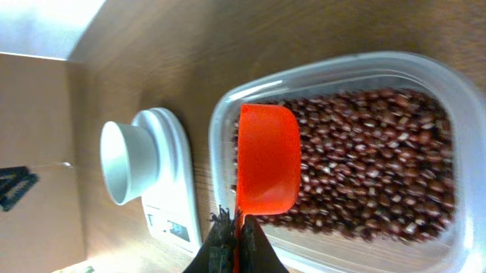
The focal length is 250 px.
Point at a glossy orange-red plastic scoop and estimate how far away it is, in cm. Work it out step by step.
Position in the image: (269, 137)
Edges: (267, 214), (270, 105)
Size in pixels = √((270 − 267)² + (214 − 105)²) = 109 px
True size ≈ 4.9 cm
Distance = focal length × true size ÷ size in pixels = 250 × 4.9 ÷ 109 = 11.2 cm
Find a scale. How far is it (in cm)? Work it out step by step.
Position in the image: (169, 196)
Edges: (156, 107), (175, 243)
Size in pixels = √((175 − 156)² + (243 − 107)²) = 137 px
True size ≈ 21.1 cm
Distance = focal length × true size ÷ size in pixels = 250 × 21.1 ÷ 137 = 38.5 cm
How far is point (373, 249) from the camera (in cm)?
14.9
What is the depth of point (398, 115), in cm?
13.9
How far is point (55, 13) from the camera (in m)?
0.638
